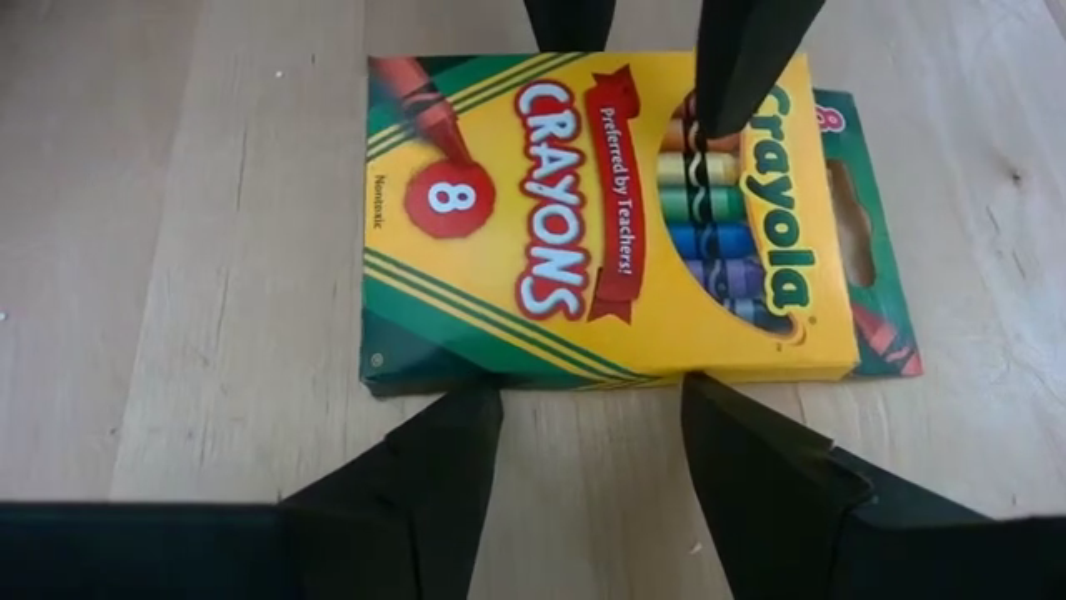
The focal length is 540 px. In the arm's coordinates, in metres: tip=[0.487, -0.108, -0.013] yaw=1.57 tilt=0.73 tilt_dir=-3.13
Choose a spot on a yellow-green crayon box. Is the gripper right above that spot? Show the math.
Yellow-green crayon box: pixel (582, 217)
Spot straight below the gripper: (587, 399)
Error right in the picture ~ -0.001 m
Error up in the picture ~ 0.032 m
Picture right, in the arm's axes = (cos(yaw), sin(yaw)) = (cos(1.57), sin(1.57)) = (0.001, 1.000)
Picture up, in the arm's axes = (-sin(yaw), cos(yaw)) = (-1.000, 0.001)
Move = error right * picture right + error up * picture up = -0.001 * (0.001, 1.000) + 0.032 * (-1.000, 0.001) = (-0.032, -0.001) m
New position = tip + move = (0.487, -0.108) + (-0.032, -0.001) = (0.455, -0.109) m
Length of the move = sqrt((-0.032)**2 + (-0.001)**2) = 0.032 m
Lined up (within 0.02 m)? 0.032 >= 0.02, so no
